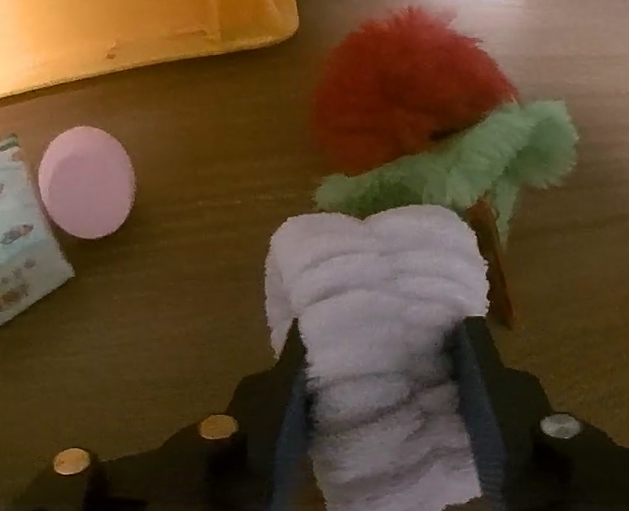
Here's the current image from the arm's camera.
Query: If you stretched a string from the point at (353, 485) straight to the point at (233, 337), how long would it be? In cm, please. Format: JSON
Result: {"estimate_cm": 6.7}
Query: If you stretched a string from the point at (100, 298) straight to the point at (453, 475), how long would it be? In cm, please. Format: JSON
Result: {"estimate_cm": 12.7}
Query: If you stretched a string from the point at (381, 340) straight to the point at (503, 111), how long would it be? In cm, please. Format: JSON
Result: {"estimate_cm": 8.4}
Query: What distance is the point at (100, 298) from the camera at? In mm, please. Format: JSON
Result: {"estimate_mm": 166}
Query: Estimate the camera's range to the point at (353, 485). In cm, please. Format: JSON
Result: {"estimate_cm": 10.2}
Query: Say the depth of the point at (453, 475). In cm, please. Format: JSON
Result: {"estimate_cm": 10.4}
